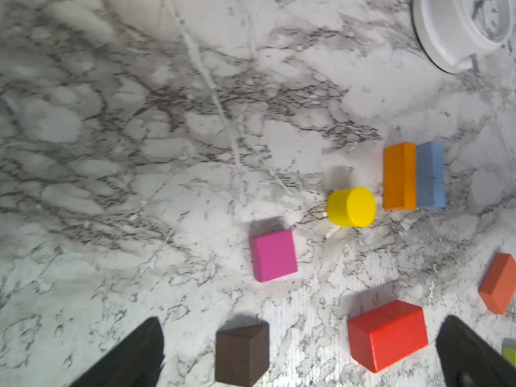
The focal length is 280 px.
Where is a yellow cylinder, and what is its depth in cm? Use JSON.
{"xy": [350, 203], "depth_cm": 22.1}
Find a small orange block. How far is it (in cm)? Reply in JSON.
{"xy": [498, 286], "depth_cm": 31.2}
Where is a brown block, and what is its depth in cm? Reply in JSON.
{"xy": [243, 343], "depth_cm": 18.5}
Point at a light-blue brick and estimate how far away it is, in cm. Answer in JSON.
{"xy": [431, 149], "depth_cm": 27.6}
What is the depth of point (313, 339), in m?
0.224
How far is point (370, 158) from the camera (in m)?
0.275
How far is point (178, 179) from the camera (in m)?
0.195
